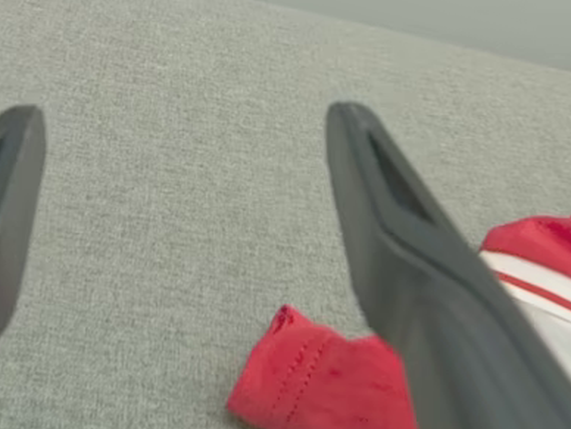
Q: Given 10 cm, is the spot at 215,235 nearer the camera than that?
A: No.
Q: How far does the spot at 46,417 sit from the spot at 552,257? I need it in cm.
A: 18.4 cm.
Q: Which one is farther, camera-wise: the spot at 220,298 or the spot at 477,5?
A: The spot at 477,5.
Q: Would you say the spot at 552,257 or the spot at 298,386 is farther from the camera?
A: The spot at 552,257.
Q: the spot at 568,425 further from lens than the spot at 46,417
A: No.
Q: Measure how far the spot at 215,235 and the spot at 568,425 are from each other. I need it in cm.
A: 21.1 cm.
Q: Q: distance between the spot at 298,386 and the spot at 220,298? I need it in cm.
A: 4.6 cm.
